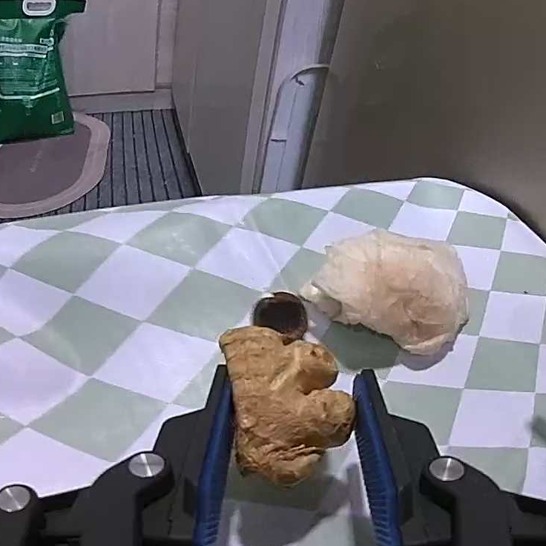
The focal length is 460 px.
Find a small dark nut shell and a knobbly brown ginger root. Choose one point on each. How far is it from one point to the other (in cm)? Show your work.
Small dark nut shell: pixel (280, 314), depth ≈ 16.5 cm
Knobbly brown ginger root: pixel (288, 410), depth ≈ 10.3 cm
Gap across the image ≈ 1.7 cm
Depth gap = 16.5 - 10.3 = 6.2 cm
Straight-line distance = sqrt(gap across the image^2 + depth gap^2) = sqrt(1.7^2 + 6.2^2) = 6.4 cm
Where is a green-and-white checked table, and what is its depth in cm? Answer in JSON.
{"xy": [61, 368], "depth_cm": 14.1}
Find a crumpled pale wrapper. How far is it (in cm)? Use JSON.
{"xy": [392, 290], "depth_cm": 17.1}
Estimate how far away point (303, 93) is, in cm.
53.3
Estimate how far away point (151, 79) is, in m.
1.28
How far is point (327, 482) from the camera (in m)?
0.12
